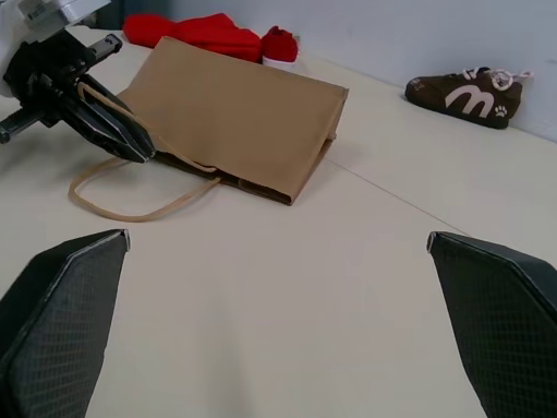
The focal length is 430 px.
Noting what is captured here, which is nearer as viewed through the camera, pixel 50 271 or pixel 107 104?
pixel 50 271

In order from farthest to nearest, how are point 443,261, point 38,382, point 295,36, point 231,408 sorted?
point 295,36, point 231,408, point 443,261, point 38,382

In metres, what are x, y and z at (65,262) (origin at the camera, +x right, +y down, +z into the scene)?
(-0.035, 0.009, 0.069)

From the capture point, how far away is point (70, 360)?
0.067 m

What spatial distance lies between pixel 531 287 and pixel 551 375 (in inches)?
0.52

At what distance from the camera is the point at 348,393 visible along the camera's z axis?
19.7cm

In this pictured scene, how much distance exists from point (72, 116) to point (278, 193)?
162 mm

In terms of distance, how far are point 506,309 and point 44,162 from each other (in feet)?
1.105

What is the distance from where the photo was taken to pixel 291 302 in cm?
24.5

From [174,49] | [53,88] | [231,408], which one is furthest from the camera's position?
[174,49]

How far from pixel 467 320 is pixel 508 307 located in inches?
0.60

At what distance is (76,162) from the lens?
331 mm

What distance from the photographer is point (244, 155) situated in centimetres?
34.6

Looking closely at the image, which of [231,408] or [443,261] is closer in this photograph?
[443,261]

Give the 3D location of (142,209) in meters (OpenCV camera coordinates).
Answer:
(-0.095, 0.000, 0.297)

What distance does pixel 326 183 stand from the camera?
0.397 meters

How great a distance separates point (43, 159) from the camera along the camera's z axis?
32.7cm

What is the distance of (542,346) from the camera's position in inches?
2.58

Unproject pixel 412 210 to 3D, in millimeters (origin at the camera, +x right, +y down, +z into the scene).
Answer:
(113, 1, 376)

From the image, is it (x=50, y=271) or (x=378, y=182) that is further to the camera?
(x=378, y=182)

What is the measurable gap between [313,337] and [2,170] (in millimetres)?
254

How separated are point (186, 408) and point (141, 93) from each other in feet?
0.943

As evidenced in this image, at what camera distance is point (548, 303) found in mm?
66
